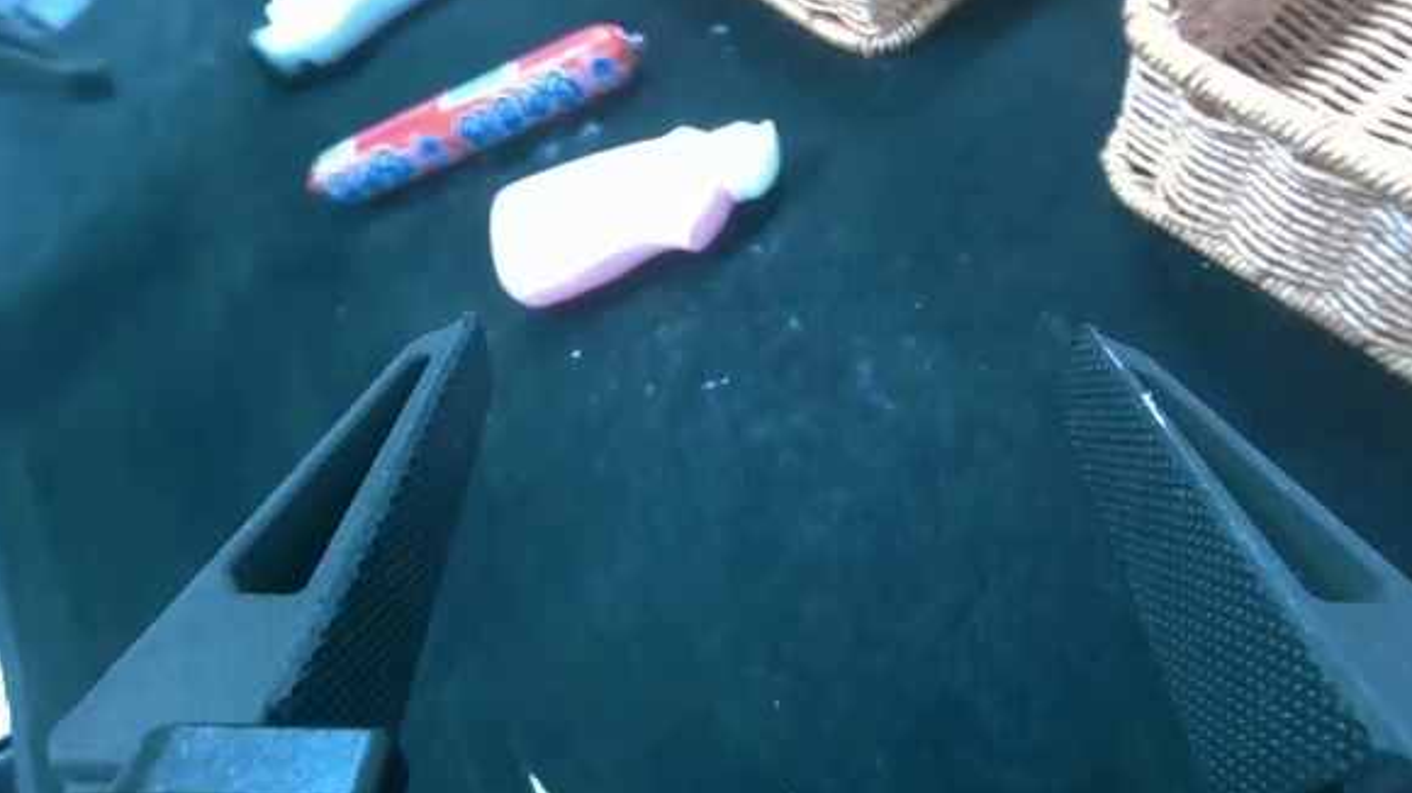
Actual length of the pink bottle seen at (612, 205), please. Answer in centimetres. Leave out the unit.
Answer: 12
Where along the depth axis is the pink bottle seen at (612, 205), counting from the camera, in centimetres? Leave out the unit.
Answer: 31
